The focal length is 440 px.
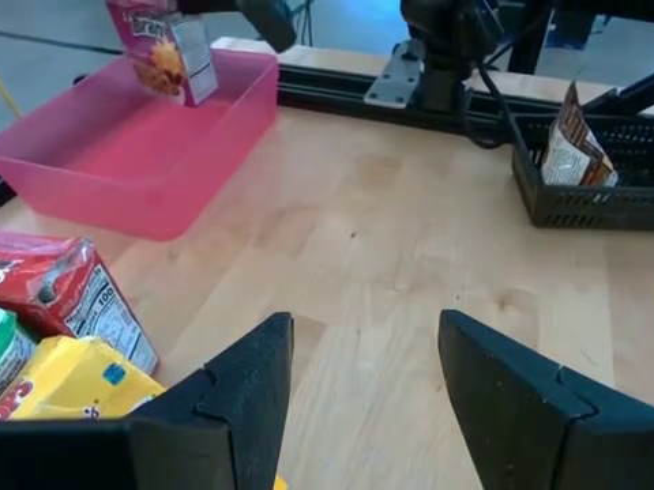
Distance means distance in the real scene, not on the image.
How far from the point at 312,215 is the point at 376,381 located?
0.557 feet

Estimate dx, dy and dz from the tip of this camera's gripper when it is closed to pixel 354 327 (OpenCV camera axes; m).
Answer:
(0.011, 0.038, 0.203)

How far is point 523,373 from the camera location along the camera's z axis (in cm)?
7.2

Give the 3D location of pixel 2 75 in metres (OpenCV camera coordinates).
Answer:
(-2.047, -1.068, 2.735)

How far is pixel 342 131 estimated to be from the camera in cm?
49.9

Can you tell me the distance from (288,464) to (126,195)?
9.21 inches

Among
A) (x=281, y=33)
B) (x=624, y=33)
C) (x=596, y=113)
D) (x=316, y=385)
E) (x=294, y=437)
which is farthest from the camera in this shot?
(x=624, y=33)

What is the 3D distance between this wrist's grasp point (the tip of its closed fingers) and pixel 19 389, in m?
0.132

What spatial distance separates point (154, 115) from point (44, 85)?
269.7 cm

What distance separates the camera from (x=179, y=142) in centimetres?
49.3

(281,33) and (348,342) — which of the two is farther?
(281,33)

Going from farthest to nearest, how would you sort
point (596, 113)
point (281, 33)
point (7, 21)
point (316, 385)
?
point (7, 21)
point (596, 113)
point (281, 33)
point (316, 385)

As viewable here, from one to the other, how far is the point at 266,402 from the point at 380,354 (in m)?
0.230

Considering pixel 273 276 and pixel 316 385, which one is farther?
pixel 273 276

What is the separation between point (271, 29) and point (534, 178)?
9.27 inches

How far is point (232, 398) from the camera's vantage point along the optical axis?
0.064 metres

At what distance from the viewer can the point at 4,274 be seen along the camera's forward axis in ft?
0.624

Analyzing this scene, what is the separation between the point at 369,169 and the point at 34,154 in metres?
0.326

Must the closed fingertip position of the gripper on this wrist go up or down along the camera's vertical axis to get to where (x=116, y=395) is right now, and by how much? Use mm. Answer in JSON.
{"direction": "down", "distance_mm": 39}

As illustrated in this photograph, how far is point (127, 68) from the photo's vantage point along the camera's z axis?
1.667 feet

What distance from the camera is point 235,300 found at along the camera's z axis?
334 mm

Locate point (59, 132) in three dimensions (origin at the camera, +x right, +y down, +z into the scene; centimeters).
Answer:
(-27.1, -11.4, 44.1)

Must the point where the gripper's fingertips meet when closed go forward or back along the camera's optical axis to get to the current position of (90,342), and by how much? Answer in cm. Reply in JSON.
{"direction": "forward", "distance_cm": 6.0}

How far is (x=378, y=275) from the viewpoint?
347 mm

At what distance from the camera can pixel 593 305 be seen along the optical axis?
0.321 meters

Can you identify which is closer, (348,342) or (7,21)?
(348,342)

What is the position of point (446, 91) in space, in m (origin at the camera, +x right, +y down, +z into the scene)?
(0.128, -0.165, 0.478)
